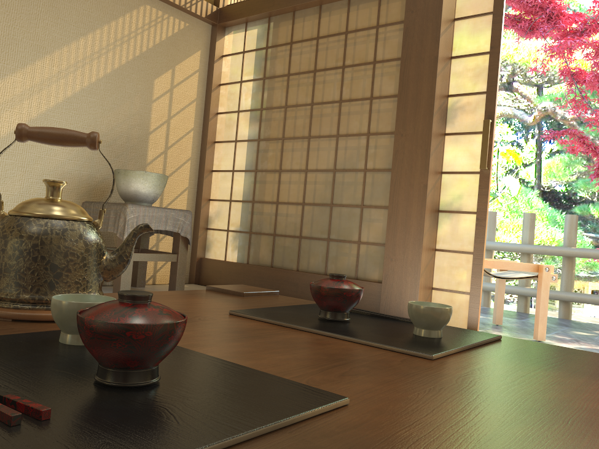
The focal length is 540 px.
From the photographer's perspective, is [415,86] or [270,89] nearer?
[415,86]

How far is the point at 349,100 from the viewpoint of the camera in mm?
3865

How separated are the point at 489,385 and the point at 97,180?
372 centimetres

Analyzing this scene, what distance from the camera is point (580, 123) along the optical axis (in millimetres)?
8548

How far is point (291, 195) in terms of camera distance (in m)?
4.14

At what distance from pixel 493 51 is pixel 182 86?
2.43 m

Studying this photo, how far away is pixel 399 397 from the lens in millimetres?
562

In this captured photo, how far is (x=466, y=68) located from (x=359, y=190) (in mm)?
1042

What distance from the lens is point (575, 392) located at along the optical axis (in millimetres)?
646

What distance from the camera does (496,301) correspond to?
4.48 metres

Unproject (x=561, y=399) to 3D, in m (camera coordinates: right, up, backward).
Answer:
(0.29, -0.19, -0.61)

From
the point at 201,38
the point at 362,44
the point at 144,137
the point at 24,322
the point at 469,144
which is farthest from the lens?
the point at 201,38

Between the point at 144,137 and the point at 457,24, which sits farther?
the point at 144,137

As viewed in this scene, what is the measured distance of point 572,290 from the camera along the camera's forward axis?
5409 mm

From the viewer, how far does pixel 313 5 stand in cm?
411

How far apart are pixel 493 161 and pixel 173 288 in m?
6.82

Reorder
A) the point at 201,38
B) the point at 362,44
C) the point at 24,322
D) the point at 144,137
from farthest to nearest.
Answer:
the point at 201,38 > the point at 144,137 > the point at 362,44 > the point at 24,322

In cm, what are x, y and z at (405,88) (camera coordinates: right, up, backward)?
(68, 88, -351)

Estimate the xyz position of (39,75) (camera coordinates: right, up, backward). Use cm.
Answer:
(-170, 98, -355)

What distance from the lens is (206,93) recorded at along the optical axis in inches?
184

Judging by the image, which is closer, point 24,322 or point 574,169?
point 24,322

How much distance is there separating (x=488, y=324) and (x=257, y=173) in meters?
2.25

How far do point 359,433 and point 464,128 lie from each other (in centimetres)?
327
